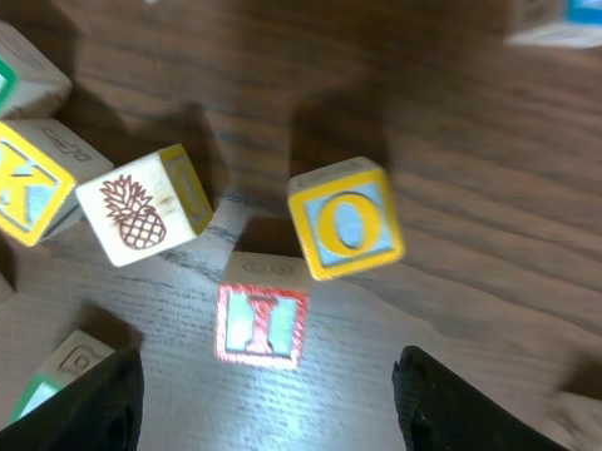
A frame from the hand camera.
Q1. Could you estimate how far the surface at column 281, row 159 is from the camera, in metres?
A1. around 0.150 m

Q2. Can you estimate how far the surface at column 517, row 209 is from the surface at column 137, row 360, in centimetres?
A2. around 14.0 cm

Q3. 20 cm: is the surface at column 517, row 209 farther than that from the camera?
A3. no

